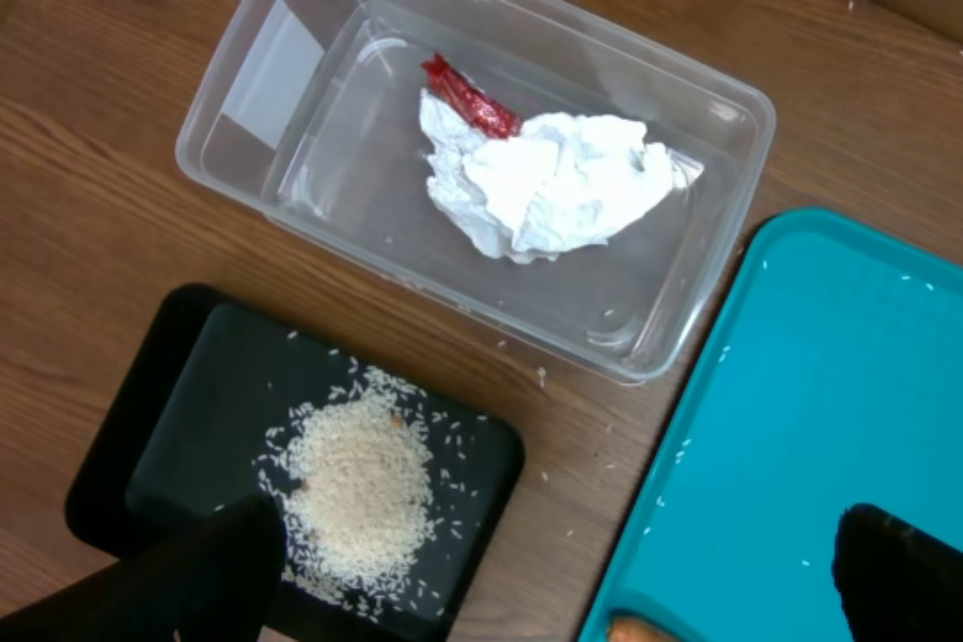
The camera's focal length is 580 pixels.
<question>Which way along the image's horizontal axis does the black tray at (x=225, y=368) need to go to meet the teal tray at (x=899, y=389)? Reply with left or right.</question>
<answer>right</answer>
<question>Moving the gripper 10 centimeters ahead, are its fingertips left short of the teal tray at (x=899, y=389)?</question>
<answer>Yes</answer>
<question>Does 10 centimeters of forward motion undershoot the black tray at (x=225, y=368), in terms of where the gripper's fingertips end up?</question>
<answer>Yes</answer>
